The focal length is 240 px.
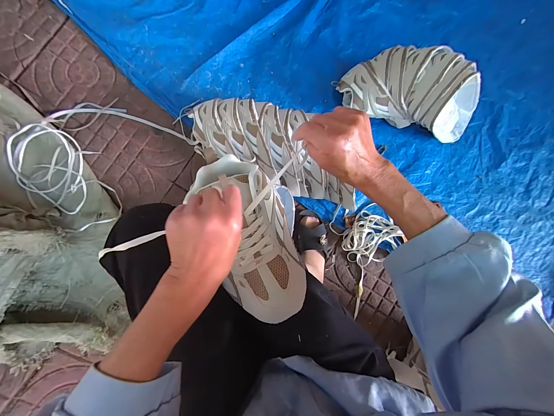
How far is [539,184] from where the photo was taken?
0.763 metres

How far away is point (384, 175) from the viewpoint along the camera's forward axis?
0.278m

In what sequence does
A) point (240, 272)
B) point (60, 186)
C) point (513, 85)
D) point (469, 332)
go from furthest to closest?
point (513, 85) → point (60, 186) → point (240, 272) → point (469, 332)

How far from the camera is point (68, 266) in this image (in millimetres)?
597

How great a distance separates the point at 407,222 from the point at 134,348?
0.302 meters

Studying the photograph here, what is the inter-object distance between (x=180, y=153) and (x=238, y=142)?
0.705 feet

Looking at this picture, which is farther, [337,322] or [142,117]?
[142,117]

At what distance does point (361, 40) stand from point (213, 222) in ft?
2.813

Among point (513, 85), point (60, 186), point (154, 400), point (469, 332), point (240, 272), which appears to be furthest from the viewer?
point (513, 85)

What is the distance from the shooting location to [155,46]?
697 millimetres

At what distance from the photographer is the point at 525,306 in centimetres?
23.7

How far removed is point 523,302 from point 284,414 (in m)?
0.293

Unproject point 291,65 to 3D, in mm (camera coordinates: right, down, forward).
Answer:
(44, -446, 743)

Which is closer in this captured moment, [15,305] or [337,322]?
[337,322]

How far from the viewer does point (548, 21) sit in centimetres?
81.7

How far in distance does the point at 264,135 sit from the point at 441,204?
1.947 ft

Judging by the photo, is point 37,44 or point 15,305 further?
point 37,44

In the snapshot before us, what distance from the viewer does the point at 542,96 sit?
0.782m

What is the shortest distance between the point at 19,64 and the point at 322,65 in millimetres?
875

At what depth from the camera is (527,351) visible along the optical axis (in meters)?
0.207

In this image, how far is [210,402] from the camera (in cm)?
30.6

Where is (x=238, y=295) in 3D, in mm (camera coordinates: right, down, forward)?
(-55, 125, 339)

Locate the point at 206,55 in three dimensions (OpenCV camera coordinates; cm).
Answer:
(-21.2, -45.6, 70.9)
